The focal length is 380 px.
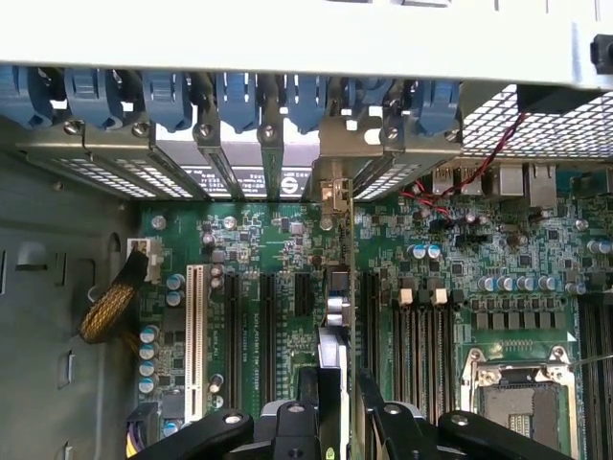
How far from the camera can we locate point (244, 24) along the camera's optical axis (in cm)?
8.0

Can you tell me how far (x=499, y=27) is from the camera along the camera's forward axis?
0.280ft

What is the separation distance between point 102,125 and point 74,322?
0.321ft

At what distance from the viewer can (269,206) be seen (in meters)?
0.232

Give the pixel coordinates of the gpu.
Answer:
(331, 350)

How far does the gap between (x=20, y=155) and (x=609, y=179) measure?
296 millimetres

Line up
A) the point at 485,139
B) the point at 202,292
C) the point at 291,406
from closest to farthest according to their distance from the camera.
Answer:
the point at 291,406 < the point at 485,139 < the point at 202,292

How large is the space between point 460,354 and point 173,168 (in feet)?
0.648

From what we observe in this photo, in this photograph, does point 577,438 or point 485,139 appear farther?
point 577,438

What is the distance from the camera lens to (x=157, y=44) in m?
0.078

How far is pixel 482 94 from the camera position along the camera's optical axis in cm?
11.5

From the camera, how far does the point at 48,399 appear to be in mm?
145

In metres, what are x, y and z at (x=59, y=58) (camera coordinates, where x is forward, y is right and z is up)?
(0.076, -0.050, 0.036)

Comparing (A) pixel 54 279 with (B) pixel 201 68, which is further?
(A) pixel 54 279

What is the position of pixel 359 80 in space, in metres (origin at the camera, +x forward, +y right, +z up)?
(0.114, 0.016, 0.047)

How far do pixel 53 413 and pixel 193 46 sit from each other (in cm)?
15.1

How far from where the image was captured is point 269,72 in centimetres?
8.1

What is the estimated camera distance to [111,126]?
0.114 m
